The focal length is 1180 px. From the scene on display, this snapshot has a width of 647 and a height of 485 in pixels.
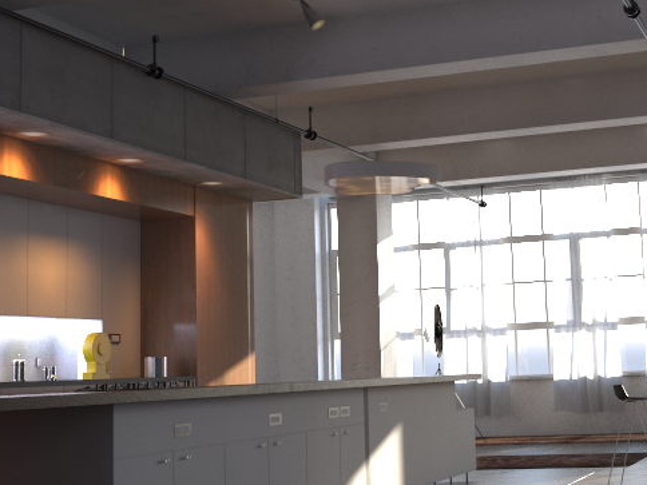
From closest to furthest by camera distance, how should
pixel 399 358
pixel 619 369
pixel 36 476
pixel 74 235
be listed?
pixel 36 476 < pixel 74 235 < pixel 619 369 < pixel 399 358

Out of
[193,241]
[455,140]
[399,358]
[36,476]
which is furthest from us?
[399,358]

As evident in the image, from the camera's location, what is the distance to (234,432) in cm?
664

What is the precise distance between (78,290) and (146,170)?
112cm

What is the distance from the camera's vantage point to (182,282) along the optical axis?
1061 centimetres

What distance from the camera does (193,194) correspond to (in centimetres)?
1063

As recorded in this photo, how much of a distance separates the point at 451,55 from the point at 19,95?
3466 mm

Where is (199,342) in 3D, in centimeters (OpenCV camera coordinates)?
(-106, 87, 1054)

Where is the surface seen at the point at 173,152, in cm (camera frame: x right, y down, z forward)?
(-116, -70, 940)

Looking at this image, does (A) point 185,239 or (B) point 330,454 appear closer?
(B) point 330,454

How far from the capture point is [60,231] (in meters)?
9.79

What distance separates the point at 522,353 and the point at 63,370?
9.23 metres

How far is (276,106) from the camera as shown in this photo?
1318 centimetres

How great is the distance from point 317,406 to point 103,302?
3227mm

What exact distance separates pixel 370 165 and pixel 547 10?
199 cm

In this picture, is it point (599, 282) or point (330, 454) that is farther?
point (599, 282)

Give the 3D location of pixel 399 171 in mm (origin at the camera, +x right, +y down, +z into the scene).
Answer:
(644, -604, 10078)

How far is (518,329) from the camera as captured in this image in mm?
17804

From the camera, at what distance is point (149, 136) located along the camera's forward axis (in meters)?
9.10

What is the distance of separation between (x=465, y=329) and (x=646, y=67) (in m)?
7.06

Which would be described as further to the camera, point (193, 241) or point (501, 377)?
point (501, 377)

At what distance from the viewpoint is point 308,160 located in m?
14.2

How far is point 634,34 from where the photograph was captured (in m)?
8.89
